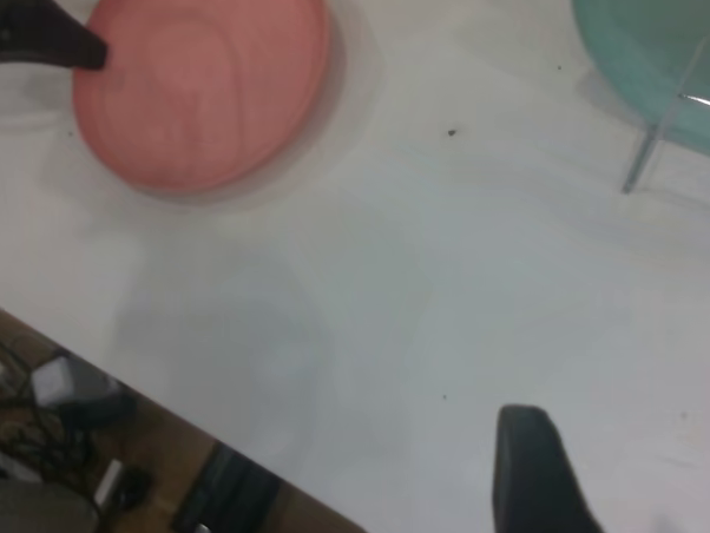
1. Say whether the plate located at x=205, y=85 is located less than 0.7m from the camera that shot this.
yes
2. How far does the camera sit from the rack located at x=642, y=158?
0.437m.
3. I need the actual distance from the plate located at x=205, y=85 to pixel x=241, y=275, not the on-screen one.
About 0.153m apart.
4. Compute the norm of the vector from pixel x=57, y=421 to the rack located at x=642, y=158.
Roughly 1.323m in a straight line.
